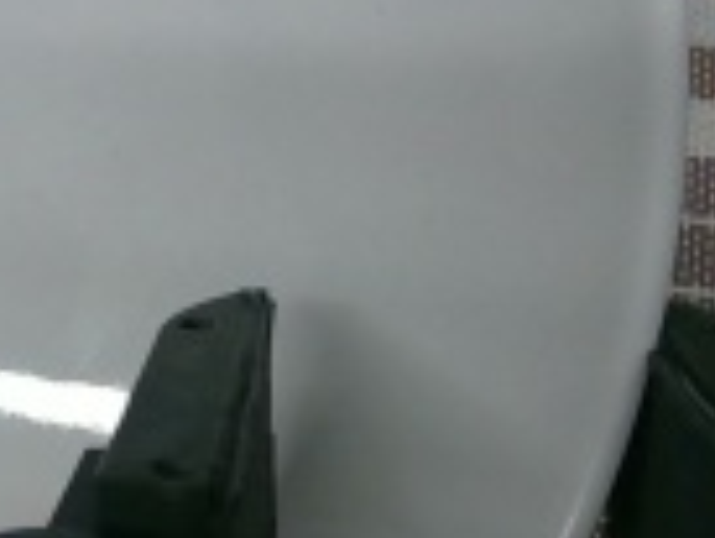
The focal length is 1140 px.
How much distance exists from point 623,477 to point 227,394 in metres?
0.033

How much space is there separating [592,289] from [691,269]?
0.325 feet

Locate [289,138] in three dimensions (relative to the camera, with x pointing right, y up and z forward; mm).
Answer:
(-6, 12, 101)

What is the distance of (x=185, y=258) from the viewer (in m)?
0.104

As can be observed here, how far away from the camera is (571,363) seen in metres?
0.090

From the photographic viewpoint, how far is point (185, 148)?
0.106m

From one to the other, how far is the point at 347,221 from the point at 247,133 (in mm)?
14

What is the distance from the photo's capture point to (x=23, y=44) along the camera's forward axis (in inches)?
4.57

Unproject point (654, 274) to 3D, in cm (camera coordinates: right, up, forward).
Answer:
(2.3, 0.0, 9.0)

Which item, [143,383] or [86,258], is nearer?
[143,383]

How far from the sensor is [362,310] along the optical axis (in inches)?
3.77

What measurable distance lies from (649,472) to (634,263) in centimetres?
1.6

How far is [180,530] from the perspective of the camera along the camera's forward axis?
70 millimetres

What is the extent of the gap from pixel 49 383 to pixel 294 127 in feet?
0.110

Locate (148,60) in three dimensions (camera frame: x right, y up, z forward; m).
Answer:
(-0.020, 0.020, 0.110)

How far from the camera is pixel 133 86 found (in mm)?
110

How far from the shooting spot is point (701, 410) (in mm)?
81

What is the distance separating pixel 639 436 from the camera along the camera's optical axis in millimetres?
88

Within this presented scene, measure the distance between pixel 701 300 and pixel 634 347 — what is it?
97 mm
